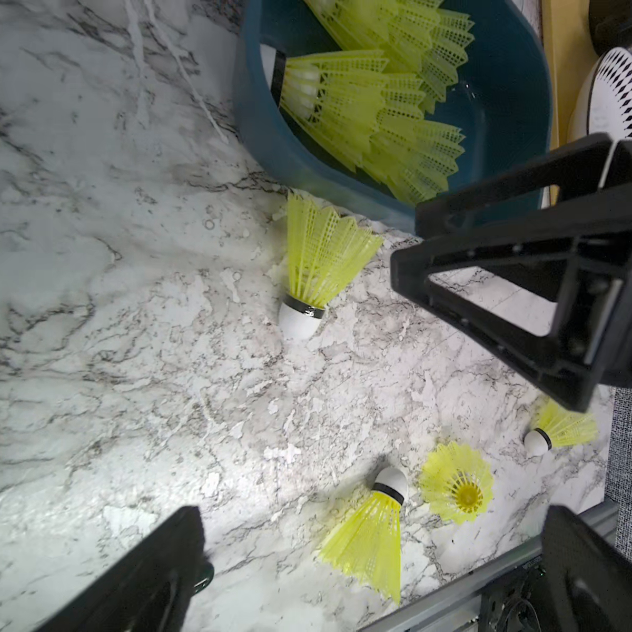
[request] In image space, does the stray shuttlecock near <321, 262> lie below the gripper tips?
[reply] no
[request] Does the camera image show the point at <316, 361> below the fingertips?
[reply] no
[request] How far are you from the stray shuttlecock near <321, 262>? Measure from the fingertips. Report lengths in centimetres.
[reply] about 13.6 centimeters
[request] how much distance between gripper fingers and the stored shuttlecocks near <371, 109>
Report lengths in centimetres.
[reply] about 20.0 centimeters
